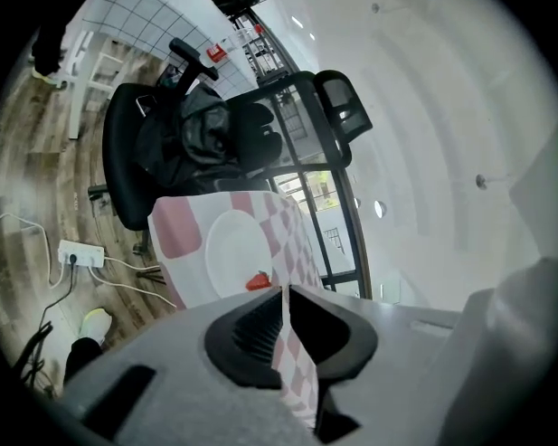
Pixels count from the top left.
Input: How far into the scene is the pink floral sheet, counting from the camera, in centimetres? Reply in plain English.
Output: I can't tell, because I don't see any pink floral sheet.
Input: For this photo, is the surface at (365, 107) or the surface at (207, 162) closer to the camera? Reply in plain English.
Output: It looks like the surface at (207, 162) is nearer.
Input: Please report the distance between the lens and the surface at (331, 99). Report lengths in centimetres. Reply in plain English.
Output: It's 49.4 centimetres away.
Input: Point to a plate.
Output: (233, 250)
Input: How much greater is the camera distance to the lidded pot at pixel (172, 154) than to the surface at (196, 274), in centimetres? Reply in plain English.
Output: I can't find the lidded pot in this picture.
